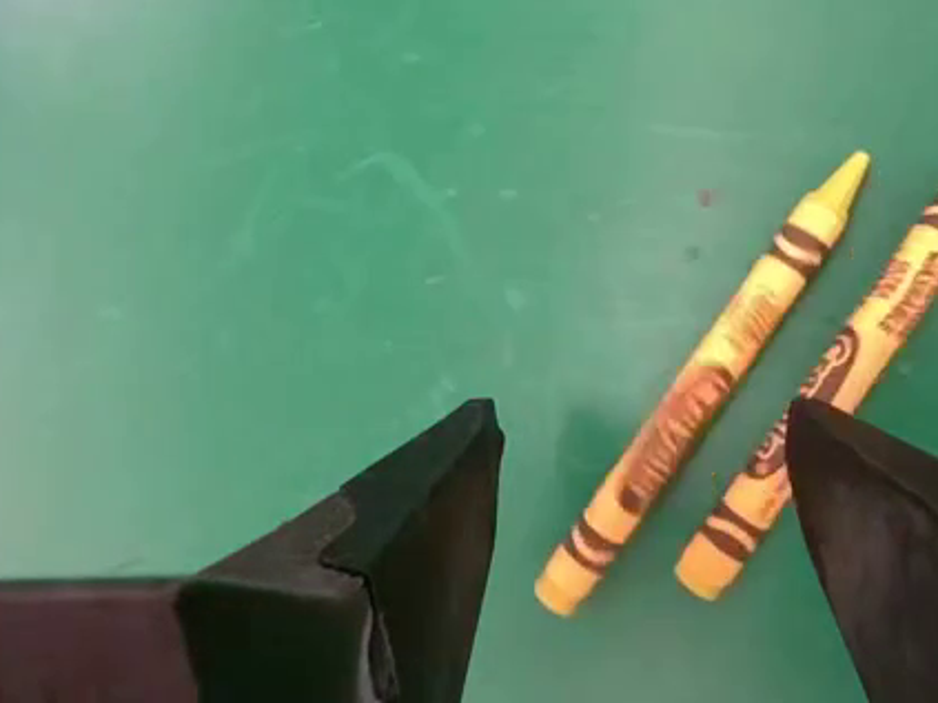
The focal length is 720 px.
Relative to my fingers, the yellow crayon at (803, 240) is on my right.
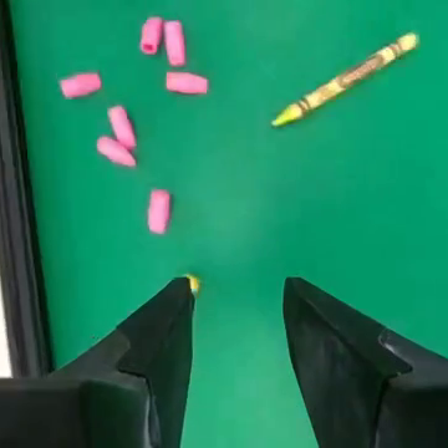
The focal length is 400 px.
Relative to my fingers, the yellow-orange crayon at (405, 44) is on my right.
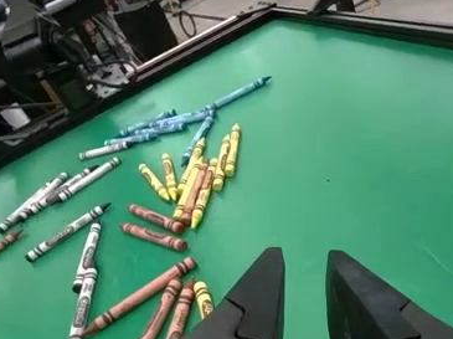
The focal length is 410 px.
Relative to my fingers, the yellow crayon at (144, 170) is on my left.
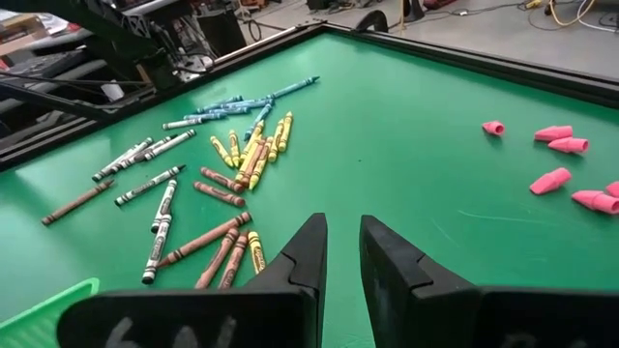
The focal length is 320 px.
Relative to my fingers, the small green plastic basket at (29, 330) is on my left.
